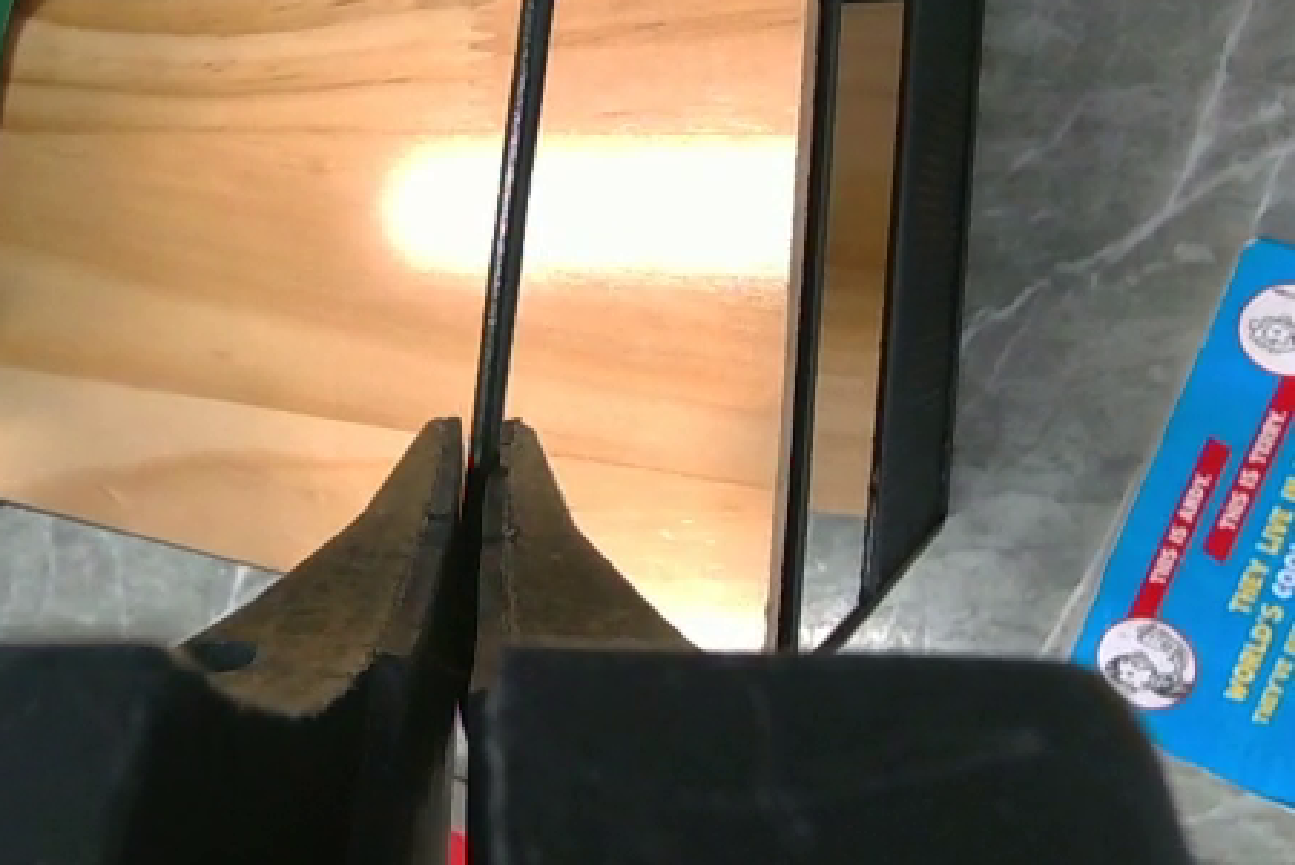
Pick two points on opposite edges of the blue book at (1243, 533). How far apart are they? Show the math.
Real size: about 13.3 cm
Edges: (1243, 251), (1243, 785)
Size in the image = 785 - 251 = 534 px
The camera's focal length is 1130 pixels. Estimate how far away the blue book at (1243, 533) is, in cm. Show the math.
Depth = focal length * real size / size in the image = 1130 * 13.3 / 534 = 28.1 cm
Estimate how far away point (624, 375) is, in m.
0.204
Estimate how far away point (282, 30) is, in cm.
24.1
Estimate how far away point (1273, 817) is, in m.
0.299
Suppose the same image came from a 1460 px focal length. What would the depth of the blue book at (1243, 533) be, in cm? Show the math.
Depth = focal length * real size / size in the image = 1460 * 13.3 / 534 = 36.4 cm
